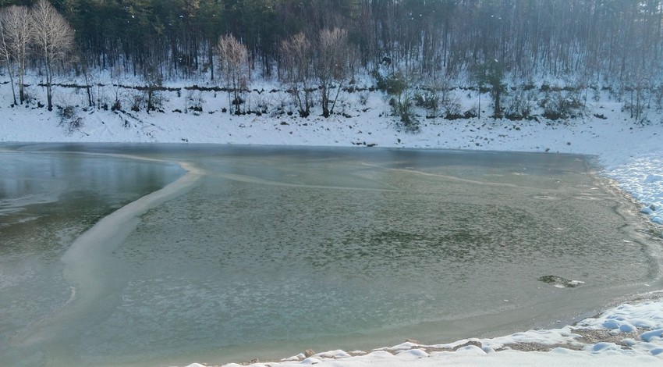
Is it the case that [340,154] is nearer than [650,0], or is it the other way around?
[340,154]

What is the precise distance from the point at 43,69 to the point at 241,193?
51.0 metres

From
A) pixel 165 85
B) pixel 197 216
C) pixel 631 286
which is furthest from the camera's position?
pixel 165 85

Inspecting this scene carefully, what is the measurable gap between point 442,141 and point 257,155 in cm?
1831

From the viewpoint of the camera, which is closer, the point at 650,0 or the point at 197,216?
the point at 197,216

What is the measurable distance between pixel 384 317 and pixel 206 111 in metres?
45.9

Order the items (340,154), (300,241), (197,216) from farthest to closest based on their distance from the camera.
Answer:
(340,154) > (197,216) > (300,241)

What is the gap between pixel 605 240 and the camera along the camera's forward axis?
525 inches

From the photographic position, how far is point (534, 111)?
48844mm

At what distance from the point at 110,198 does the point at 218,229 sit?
6291 millimetres

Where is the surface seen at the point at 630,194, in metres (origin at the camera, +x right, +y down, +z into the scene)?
(12.05, 0.42, 20.11)

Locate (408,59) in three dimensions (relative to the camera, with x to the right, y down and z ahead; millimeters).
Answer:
(9993, -16080, 64938)

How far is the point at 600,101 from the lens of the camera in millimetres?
51875

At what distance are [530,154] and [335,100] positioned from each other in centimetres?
2034

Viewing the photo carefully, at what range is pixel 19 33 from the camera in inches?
2009

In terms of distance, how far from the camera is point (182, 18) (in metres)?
63.6

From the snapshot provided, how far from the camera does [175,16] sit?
208 feet

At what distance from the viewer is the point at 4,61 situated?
188 ft

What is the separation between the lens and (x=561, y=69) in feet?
201

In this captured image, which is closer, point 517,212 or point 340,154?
point 517,212

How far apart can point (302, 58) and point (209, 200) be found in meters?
35.4

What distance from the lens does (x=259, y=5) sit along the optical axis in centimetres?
6241

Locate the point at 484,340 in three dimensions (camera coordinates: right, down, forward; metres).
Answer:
(2.17, 2.22, 7.06)
